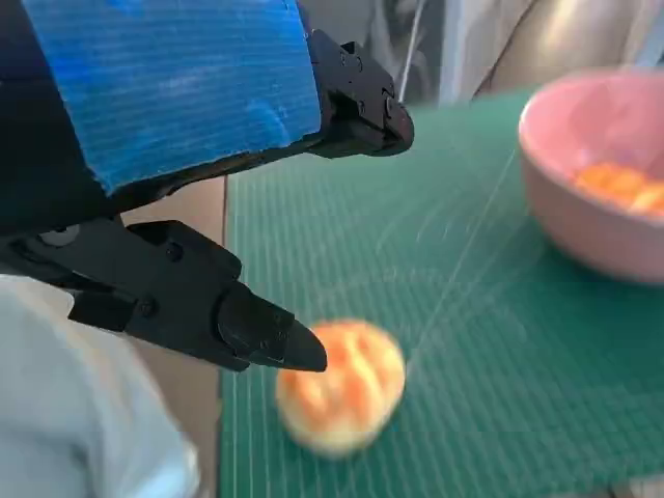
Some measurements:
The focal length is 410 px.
Operator: How far apart are the bun at pixel (x=341, y=385) and the bowl at pixel (x=602, y=218) in real space, point to point? Reply in plain English.
Robot: About 176 mm apart.
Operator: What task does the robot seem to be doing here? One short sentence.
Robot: It seems to be moving orange food pieces between the bowl and the round bread-like item.
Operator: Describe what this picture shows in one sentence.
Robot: A black gripper with blue tape hovers over a green ridged mat holding a round pale item topped with orange bits and a pink bowl with orange pieces inside.
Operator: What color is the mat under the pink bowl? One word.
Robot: Green
Operator: i need the depth for the bowl at pixel (x=602, y=218)
Reply in plain English.
Robot: I'd estimate 233 mm.
Operator: Let me know the depth of the bun at pixel (x=341, y=385). Reply in plain English.
Robot: The camera is 211 mm from the bun at pixel (x=341, y=385).
